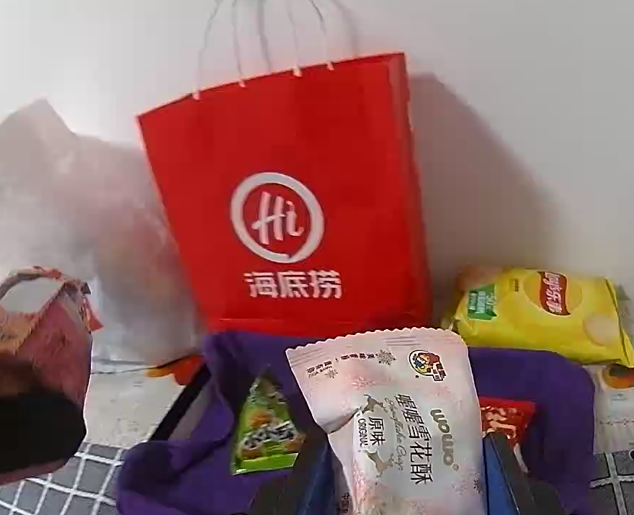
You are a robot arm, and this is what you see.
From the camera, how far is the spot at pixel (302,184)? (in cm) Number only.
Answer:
35.3
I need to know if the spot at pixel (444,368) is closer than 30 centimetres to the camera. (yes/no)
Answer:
yes
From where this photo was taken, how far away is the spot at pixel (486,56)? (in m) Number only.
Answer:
0.360
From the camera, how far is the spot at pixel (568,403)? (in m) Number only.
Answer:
0.284
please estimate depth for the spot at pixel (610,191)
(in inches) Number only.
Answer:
14.9
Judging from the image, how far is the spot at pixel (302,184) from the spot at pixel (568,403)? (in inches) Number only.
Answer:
10.6
